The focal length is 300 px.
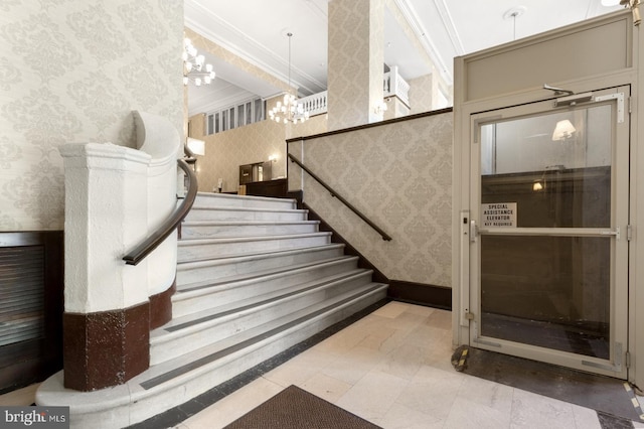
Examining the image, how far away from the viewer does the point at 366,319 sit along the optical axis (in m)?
3.24

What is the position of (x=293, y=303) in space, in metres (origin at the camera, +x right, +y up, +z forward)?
(-0.28, -0.87, 2.96)

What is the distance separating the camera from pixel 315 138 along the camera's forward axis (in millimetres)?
4797

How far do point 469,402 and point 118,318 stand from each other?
2134mm

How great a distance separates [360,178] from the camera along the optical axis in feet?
14.1

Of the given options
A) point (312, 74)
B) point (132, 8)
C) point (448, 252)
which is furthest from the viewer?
point (312, 74)

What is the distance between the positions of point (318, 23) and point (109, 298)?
734cm

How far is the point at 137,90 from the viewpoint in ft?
8.21

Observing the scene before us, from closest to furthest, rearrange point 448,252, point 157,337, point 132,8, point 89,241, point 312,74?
point 89,241 < point 157,337 < point 132,8 < point 448,252 < point 312,74

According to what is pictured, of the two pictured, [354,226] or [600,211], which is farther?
[354,226]

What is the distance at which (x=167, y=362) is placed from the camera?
6.51 ft

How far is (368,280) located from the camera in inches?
162

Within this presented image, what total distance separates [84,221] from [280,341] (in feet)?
5.33

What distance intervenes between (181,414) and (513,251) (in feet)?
8.60

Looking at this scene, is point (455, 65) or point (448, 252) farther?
point (448, 252)

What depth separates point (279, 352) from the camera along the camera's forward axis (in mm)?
2486

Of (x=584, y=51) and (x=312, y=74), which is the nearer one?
(x=584, y=51)

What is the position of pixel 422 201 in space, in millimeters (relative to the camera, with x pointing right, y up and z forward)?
(1245, 156, 3768)

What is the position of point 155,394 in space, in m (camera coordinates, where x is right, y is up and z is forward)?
(-0.94, -1.01, 1.71)

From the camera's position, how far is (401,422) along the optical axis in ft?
5.54

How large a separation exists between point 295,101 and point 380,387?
9.30 metres

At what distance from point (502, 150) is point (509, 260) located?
0.90 meters

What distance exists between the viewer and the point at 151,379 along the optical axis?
5.85 ft
